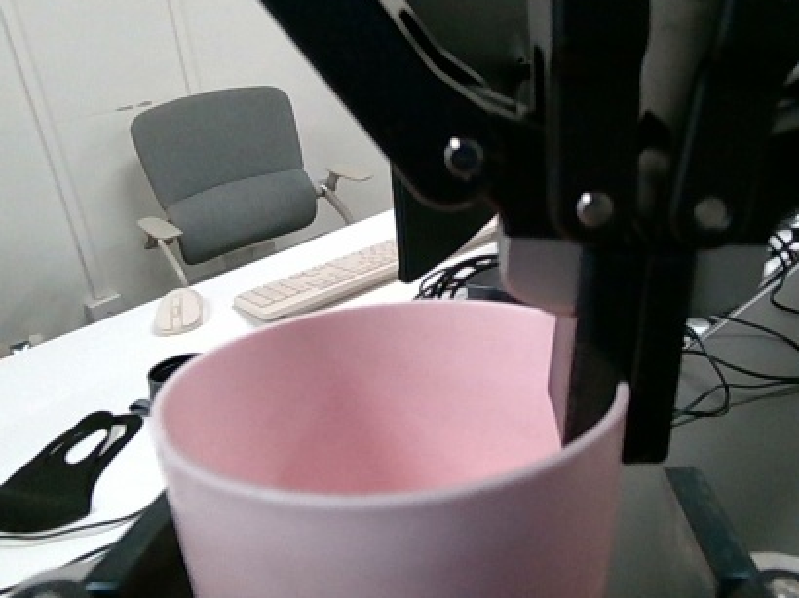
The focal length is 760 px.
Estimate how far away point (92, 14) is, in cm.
200.3
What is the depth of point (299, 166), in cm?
226.4
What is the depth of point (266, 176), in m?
2.19
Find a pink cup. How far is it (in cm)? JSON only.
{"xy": [390, 524], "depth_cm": 9.8}
